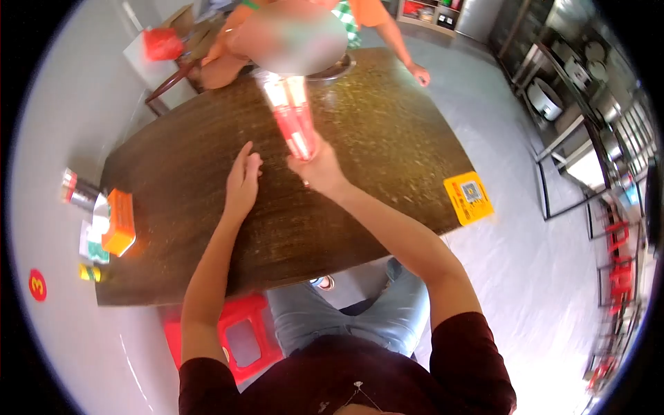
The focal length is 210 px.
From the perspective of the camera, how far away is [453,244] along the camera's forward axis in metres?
1.11

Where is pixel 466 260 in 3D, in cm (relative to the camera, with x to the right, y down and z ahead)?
(74.3, 31.6, 103.6)

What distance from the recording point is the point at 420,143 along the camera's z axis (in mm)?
415

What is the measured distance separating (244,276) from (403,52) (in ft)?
3.09

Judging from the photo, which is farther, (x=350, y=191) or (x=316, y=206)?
(x=316, y=206)

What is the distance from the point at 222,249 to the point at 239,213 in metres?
0.07

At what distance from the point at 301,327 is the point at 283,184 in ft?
1.33

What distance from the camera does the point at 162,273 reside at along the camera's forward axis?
33.0cm

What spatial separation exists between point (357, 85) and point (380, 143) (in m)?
0.18

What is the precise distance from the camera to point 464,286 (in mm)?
250

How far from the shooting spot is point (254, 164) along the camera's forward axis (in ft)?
1.11

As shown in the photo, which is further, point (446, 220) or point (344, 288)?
point (344, 288)

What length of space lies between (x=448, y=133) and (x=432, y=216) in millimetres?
215

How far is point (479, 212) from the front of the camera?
0.36 meters

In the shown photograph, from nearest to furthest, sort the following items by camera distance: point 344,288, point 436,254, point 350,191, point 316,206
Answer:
point 436,254
point 350,191
point 316,206
point 344,288

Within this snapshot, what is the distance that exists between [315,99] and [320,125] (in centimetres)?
8.4

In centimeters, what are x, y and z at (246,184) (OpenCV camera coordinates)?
(-15.3, -3.5, 33.5)

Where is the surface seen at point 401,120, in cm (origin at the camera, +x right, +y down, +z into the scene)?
(14.5, -19.1, 43.6)

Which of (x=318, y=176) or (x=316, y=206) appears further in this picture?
(x=316, y=206)

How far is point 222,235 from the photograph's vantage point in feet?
1.03

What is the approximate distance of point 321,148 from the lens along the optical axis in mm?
329

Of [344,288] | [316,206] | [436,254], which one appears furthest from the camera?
[344,288]

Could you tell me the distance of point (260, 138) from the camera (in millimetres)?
432
